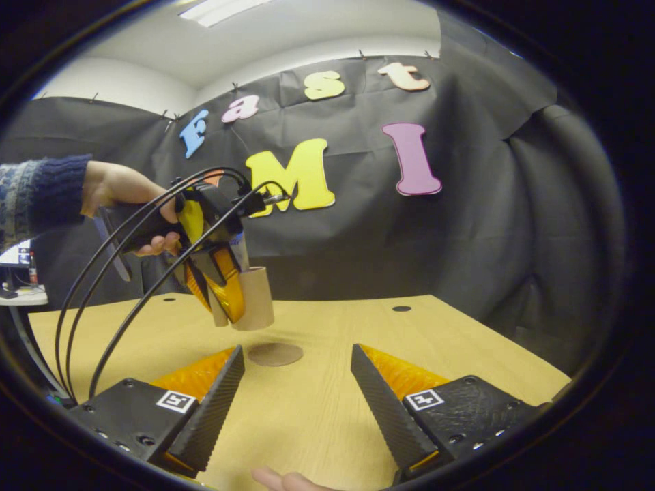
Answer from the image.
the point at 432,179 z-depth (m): 0.62
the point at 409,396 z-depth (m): 0.07
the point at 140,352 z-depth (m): 0.25
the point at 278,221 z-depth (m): 0.78
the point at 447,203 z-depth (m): 0.63
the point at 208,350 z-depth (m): 0.32
